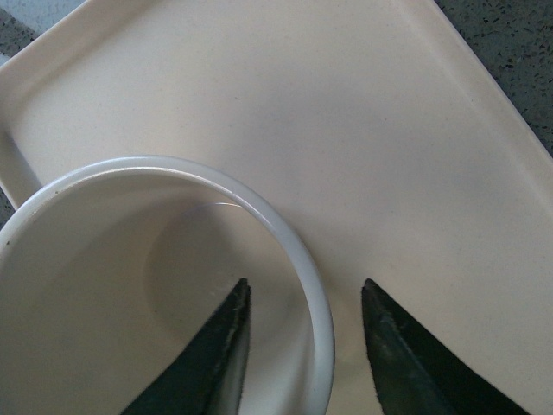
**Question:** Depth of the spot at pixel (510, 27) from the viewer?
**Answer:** 165 millimetres.

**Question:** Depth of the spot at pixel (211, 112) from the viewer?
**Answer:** 172 millimetres.

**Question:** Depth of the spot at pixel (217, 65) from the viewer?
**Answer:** 173 millimetres.

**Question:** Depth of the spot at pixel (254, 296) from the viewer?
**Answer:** 167 millimetres.

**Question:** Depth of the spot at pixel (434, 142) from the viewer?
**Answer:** 167 millimetres.

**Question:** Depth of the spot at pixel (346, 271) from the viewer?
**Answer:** 166 millimetres.

